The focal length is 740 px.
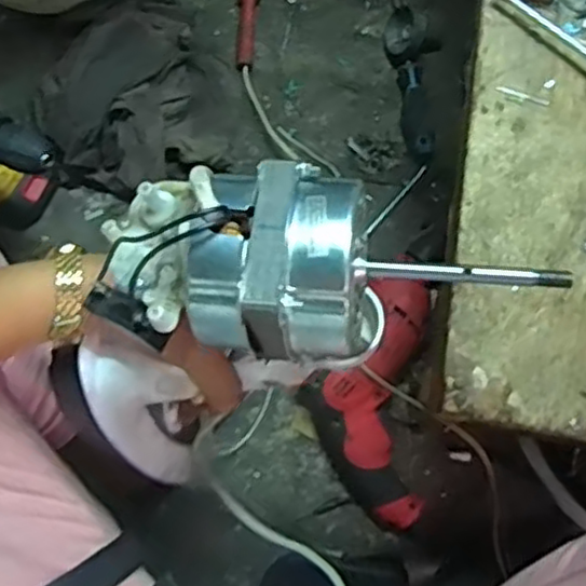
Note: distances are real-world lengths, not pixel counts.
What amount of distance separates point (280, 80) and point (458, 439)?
44.8cm

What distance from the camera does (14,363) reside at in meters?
0.526

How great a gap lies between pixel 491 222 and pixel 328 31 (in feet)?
1.571

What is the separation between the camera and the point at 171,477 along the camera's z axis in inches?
21.14

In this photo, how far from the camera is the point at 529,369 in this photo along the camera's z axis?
47.3cm

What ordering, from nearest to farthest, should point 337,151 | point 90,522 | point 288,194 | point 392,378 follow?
point 288,194 < point 90,522 < point 392,378 < point 337,151

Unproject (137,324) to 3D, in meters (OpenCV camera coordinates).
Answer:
(-0.067, 0.012, 0.326)

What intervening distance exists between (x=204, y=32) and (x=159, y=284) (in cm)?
61.5

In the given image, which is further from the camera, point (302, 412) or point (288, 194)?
point (302, 412)

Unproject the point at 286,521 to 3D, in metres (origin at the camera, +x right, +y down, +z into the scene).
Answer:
(-0.007, 0.215, 0.770)

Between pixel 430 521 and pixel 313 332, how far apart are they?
51.0 centimetres

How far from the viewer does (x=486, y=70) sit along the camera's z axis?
1.665ft

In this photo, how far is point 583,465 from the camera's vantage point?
70.5 centimetres

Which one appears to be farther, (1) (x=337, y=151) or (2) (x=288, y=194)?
(1) (x=337, y=151)

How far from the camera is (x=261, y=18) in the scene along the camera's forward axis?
2.864ft

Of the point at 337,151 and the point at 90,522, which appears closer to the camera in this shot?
the point at 90,522

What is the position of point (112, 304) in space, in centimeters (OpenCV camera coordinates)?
(-8.1, 0.4, 33.7)

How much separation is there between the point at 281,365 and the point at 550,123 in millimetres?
254

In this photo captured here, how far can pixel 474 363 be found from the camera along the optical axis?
0.474 metres

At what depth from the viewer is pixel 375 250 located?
81.1 cm

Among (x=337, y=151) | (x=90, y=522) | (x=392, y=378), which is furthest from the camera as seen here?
(x=337, y=151)

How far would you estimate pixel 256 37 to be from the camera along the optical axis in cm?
86.8
